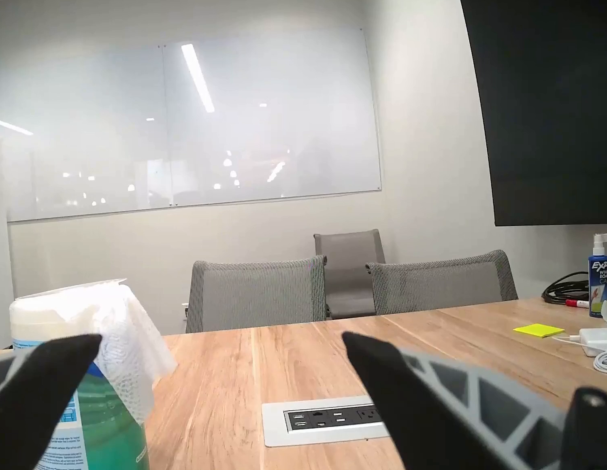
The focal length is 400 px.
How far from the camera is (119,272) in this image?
265.2 centimetres

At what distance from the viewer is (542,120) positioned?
114.2 cm

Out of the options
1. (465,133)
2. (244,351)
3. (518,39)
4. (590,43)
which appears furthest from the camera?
(465,133)

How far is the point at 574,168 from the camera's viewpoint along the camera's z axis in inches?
41.23

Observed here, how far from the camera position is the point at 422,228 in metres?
2.325

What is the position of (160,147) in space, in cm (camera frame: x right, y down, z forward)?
(-100.3, -64.3, 269.5)

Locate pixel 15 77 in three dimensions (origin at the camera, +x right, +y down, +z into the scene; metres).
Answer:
(-2.173, -1.247, 2.548)

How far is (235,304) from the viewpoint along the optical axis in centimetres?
121.8

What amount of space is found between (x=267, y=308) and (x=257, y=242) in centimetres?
161.1

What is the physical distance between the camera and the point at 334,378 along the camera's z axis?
2.185 feet

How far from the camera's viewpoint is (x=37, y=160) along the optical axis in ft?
8.443

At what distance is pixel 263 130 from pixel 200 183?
0.591m

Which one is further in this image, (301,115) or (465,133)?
(301,115)

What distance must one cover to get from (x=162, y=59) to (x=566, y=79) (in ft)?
8.356

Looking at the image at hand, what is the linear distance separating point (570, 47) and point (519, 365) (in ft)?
2.692

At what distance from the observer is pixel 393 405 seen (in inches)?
3.58

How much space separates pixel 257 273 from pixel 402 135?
1.604 meters

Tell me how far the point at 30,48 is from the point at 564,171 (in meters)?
3.406

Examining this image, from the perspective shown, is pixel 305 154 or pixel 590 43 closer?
pixel 590 43

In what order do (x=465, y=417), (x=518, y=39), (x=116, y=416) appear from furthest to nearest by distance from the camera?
(x=518, y=39) → (x=116, y=416) → (x=465, y=417)

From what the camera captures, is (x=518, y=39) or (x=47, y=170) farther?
(x=47, y=170)

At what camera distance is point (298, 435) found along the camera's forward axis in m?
0.479

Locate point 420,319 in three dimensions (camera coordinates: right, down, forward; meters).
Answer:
(0.304, 0.214, 1.050)
